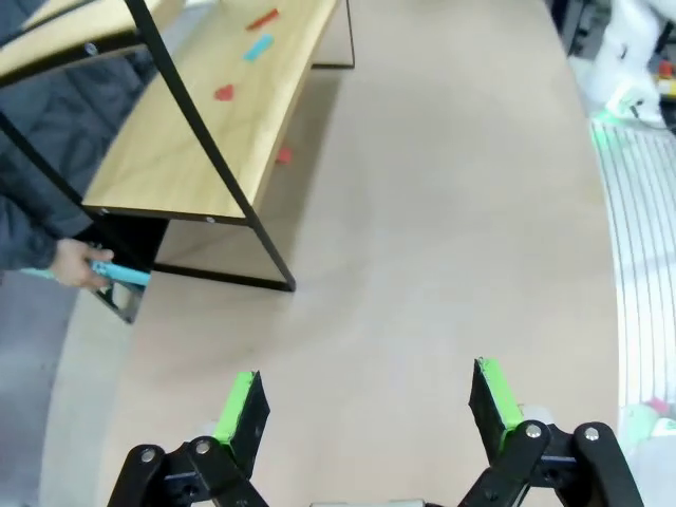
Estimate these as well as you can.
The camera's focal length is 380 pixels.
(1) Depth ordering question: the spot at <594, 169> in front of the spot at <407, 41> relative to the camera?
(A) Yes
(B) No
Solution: A
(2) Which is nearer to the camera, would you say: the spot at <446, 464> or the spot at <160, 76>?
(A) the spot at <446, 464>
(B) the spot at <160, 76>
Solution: A
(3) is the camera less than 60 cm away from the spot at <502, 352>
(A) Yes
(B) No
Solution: A
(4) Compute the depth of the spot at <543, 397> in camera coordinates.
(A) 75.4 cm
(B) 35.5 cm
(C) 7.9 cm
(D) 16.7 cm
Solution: B
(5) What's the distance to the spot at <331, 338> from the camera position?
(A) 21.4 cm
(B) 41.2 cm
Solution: B
